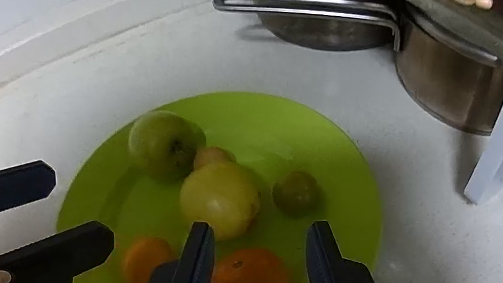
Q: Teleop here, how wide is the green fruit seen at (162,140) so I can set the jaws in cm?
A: 4.9
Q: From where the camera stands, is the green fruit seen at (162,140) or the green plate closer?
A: green fruit
